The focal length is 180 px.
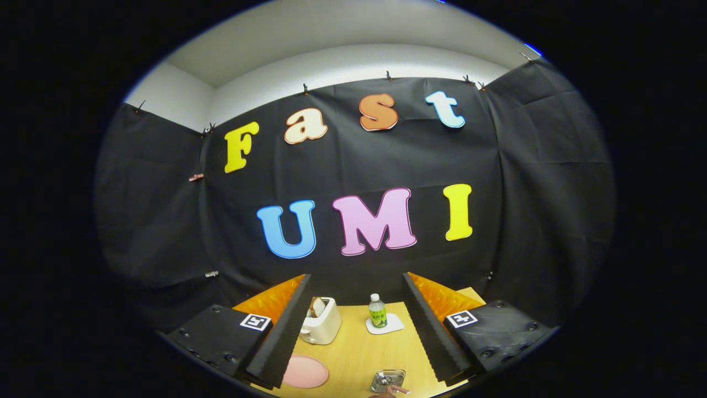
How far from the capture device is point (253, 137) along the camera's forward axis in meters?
0.832

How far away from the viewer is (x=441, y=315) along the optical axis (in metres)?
0.077

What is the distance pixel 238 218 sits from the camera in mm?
858

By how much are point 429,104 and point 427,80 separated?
0.229 metres

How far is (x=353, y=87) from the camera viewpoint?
78.9 centimetres

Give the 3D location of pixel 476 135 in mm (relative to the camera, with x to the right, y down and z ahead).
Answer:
(634, -439, 752)

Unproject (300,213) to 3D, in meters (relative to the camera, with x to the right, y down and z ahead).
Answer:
(-0.273, 0.039, 0.827)

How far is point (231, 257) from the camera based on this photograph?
88.5cm

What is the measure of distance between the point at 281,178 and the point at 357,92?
0.662 metres

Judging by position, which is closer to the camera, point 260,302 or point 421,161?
point 260,302

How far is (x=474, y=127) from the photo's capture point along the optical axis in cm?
75.0

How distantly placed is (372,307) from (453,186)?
695 millimetres

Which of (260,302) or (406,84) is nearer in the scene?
(260,302)

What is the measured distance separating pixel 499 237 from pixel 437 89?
101.9 centimetres

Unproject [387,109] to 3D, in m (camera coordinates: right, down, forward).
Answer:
(0.145, -0.556, 0.781)

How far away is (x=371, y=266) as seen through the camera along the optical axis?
0.816 m

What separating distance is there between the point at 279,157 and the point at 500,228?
1260 millimetres

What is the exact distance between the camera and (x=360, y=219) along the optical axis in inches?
31.79

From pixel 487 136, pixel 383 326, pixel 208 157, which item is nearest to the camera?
pixel 383 326

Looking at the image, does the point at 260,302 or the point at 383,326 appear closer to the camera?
the point at 260,302

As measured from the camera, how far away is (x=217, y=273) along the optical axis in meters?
0.840

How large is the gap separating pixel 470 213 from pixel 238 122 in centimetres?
146.9

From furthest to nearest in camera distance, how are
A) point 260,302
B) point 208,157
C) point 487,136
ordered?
point 208,157 > point 487,136 > point 260,302
